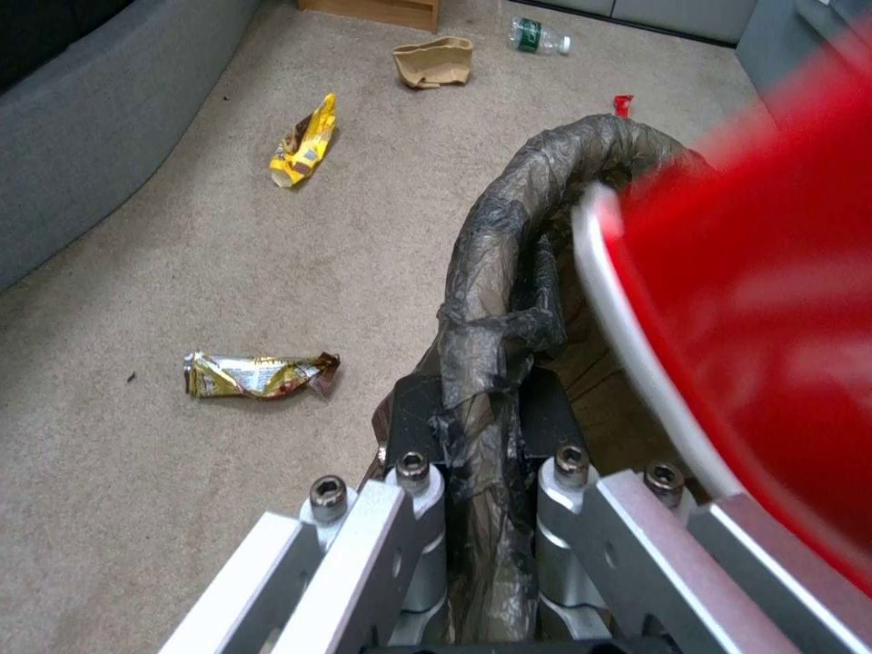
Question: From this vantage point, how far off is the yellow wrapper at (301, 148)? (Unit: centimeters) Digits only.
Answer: 81.4

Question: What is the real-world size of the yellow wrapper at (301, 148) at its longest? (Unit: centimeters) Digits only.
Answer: 17.7

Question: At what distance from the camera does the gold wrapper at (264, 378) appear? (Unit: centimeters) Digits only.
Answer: 55.2

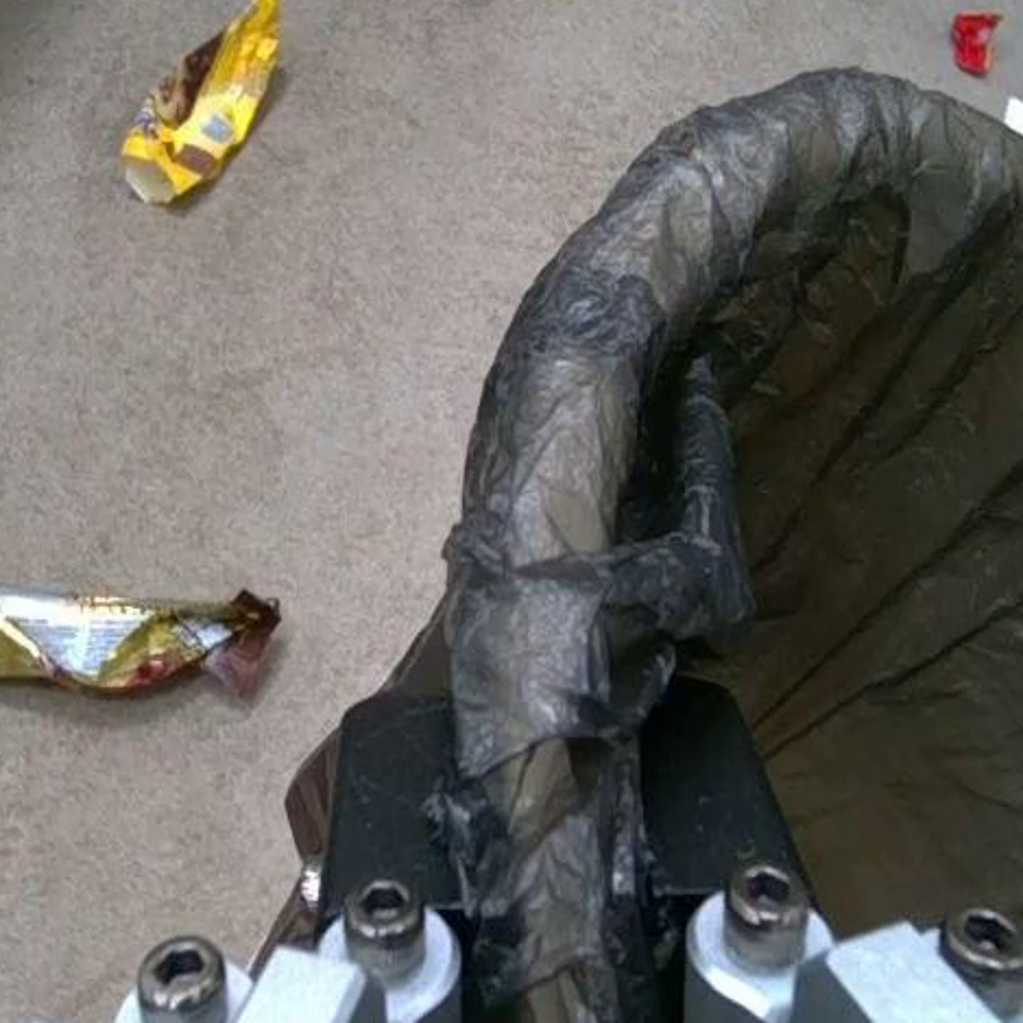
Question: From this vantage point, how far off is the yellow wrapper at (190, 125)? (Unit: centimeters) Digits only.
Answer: 81.7

